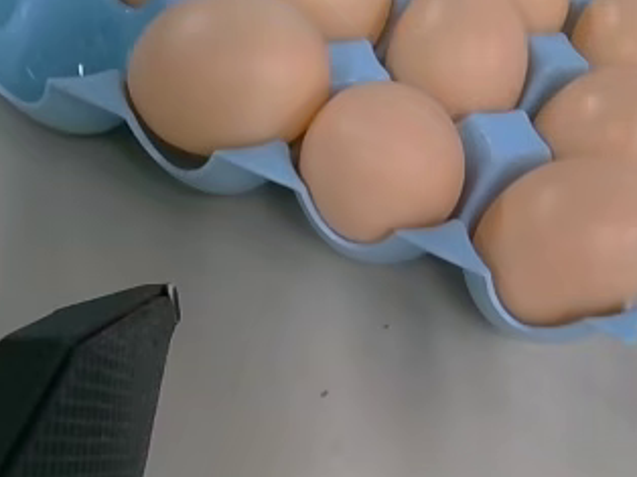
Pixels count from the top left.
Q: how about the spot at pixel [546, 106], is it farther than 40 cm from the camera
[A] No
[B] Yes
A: [A] No
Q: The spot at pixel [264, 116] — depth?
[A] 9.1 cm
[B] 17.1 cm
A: [B] 17.1 cm
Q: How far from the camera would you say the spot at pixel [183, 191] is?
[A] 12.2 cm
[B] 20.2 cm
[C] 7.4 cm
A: [B] 20.2 cm
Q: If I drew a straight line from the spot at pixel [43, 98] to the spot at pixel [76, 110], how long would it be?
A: 0.8 cm.
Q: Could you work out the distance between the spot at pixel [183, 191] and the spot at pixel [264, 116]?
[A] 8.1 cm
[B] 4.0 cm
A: [B] 4.0 cm
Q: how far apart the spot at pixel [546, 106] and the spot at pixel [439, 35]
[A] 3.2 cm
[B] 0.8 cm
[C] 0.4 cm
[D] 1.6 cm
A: [A] 3.2 cm
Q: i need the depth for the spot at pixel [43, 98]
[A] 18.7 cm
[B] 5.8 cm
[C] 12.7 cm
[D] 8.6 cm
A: [A] 18.7 cm
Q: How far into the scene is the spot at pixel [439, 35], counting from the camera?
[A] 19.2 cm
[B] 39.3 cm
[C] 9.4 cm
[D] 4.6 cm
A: [A] 19.2 cm
